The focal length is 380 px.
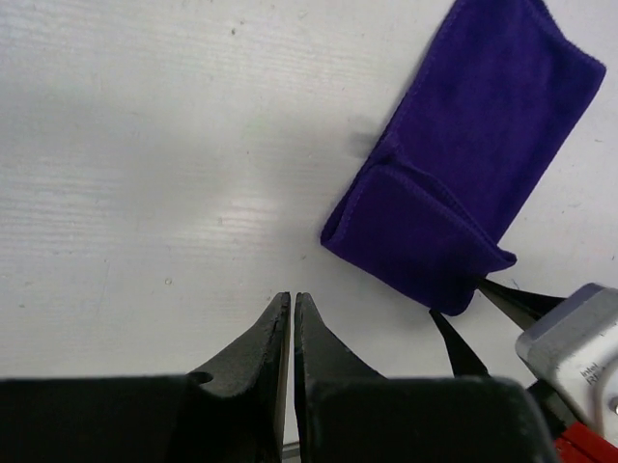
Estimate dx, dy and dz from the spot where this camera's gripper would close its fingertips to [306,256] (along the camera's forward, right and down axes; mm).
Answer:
(105, 2, -10)

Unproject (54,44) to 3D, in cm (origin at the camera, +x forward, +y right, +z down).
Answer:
(16.8, -11.8, -8.6)

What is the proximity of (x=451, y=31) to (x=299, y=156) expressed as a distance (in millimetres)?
124

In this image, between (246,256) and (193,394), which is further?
(246,256)

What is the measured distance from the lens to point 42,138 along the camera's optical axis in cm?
17.8

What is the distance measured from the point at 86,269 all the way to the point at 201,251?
0.202 ft

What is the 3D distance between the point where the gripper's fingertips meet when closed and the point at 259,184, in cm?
9.7

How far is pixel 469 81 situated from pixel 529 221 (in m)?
0.14

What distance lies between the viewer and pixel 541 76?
271 mm

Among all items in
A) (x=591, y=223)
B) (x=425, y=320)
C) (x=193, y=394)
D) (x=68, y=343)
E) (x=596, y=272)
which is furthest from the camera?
(x=596, y=272)

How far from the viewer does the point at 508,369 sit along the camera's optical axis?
38.6cm

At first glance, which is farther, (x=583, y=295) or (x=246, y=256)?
(x=246, y=256)

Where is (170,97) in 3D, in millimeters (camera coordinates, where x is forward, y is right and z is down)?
(192, -75, -70)

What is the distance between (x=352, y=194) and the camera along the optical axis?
24.5cm

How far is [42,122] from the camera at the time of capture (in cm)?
17.6

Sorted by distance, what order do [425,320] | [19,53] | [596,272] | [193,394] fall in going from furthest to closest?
[596,272] → [425,320] → [19,53] → [193,394]

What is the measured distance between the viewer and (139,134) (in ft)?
0.63

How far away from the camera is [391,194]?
25.6 cm

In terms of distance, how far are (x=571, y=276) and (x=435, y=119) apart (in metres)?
0.25

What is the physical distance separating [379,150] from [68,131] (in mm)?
172

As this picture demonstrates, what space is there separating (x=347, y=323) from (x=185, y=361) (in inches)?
4.61

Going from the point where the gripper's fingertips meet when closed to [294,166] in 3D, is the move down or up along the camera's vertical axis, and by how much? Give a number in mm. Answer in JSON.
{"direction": "up", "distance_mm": 66}

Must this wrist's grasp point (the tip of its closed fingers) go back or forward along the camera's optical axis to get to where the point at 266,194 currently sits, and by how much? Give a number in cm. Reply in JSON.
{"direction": "forward", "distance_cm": 8.1}

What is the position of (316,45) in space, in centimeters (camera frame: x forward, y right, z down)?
(21.1, 0.1, -10.6)

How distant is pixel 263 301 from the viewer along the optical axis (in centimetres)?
25.2

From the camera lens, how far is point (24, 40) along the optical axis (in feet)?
0.54
